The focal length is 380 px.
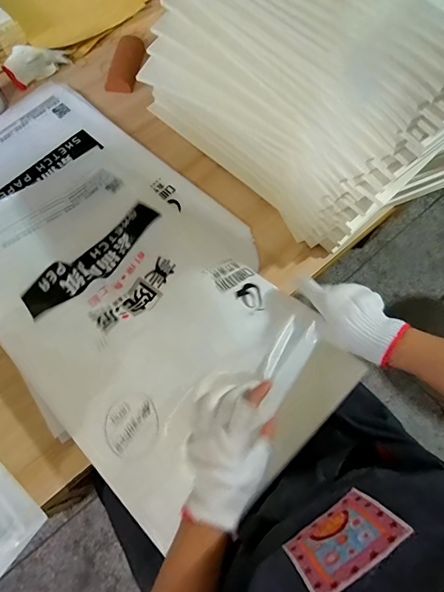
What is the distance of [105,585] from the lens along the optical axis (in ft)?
3.924

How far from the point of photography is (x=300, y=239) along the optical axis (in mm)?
697

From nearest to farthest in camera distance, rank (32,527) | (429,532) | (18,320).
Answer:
1. (429,532)
2. (32,527)
3. (18,320)

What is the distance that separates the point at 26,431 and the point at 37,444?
0.094ft

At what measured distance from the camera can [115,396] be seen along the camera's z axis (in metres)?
0.512

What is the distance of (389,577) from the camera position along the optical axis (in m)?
0.258

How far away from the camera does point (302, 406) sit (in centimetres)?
55.1

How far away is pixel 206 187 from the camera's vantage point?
759 mm

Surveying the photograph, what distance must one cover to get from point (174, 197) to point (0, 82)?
0.529 meters

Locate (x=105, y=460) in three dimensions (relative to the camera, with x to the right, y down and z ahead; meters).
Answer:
(-0.157, 0.218, 0.510)

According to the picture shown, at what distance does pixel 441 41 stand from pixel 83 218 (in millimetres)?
566

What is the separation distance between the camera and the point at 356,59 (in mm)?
426

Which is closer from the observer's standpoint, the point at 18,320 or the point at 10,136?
the point at 18,320

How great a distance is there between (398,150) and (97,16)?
35.14 inches

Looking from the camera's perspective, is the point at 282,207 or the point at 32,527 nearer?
the point at 32,527

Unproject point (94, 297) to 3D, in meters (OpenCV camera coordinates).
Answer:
(-0.202, 0.002, 0.587)

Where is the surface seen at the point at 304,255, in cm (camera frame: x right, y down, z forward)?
(14.9, -7.6, 69.2)

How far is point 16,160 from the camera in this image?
2.431 ft

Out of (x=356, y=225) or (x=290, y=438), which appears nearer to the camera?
(x=290, y=438)

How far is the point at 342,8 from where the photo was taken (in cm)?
39.7

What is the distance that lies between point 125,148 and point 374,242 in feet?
3.848

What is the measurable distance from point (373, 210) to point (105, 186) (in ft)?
1.597

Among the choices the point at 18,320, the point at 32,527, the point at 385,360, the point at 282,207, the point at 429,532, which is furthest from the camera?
the point at 282,207
